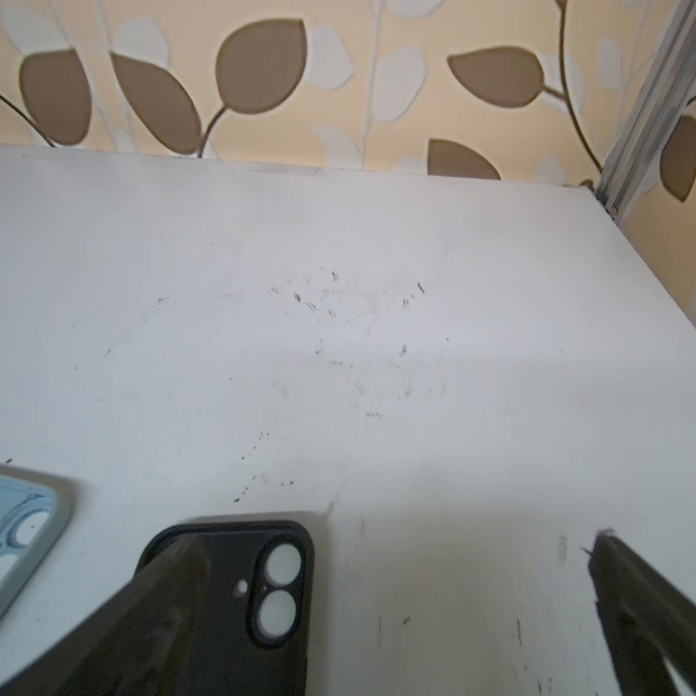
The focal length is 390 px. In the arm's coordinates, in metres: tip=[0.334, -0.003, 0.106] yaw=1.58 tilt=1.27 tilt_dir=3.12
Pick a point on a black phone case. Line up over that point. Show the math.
Black phone case: pixel (238, 663)
Where the gripper would land: (368, 648)
Offset right in the picture: about -0.050 m
Offset up in the picture: about -0.006 m
Picture right, in the arm's axes = (cos(yaw), sin(yaw)) = (cos(1.58), sin(1.58)) = (-0.009, 1.000)
Picture up, in the arm's axes = (-sin(yaw), cos(yaw)) = (-1.000, -0.009)
Move = offset right * picture right + offset up * picture up = -0.050 * (-0.009, 1.000) + (-0.006) * (-1.000, -0.009) = (0.006, -0.050) m
Target = tip + move = (0.334, -0.003) + (0.006, -0.050) = (0.340, -0.053) m
Distance to move = sqrt(0.006^2 + (-0.050)^2) = 0.050 m
Lined up to begin with (within 0.02 m)? 0.050 >= 0.02, so no
